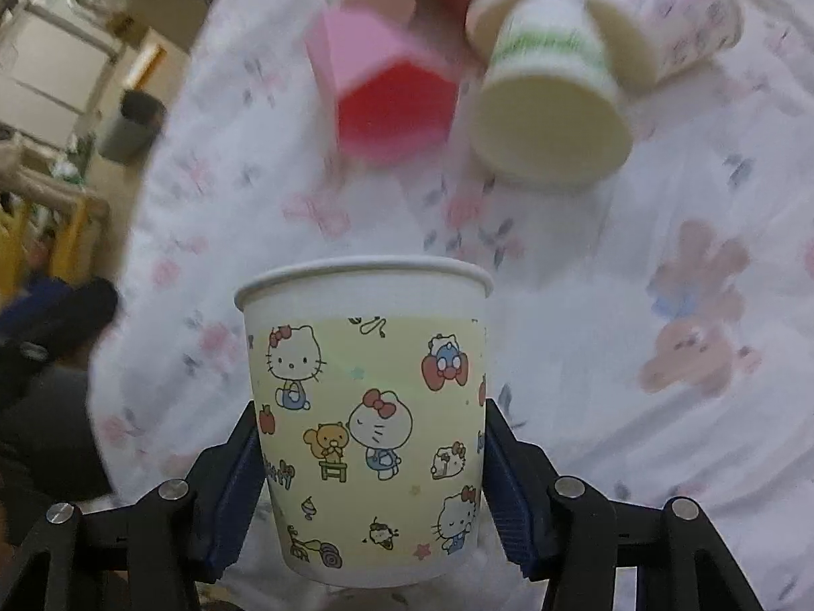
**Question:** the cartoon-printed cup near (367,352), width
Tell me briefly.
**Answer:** Looks like 5.4cm.

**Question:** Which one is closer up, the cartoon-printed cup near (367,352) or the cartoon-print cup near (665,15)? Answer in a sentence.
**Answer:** The cartoon-printed cup is nearer.

